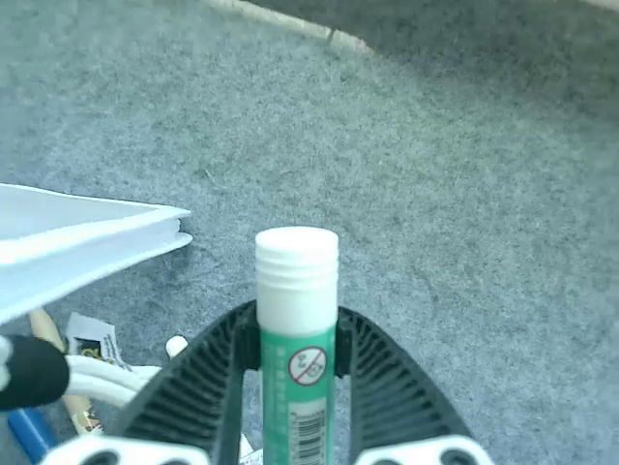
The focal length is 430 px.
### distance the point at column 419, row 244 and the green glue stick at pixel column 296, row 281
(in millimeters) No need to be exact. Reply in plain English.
About 163 millimetres, straight-line.

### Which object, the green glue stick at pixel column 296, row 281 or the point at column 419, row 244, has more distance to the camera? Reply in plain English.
The point at column 419, row 244 is further.

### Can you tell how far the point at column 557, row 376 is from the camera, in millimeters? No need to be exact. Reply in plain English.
Around 240 millimetres.

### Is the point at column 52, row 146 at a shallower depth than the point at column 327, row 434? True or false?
False.

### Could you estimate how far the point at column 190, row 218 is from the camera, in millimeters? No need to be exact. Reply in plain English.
The point at column 190, row 218 sits about 267 millimetres away.

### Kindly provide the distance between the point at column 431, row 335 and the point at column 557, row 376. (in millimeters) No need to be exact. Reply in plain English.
About 71 millimetres apart.

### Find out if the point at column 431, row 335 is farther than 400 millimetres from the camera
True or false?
False.

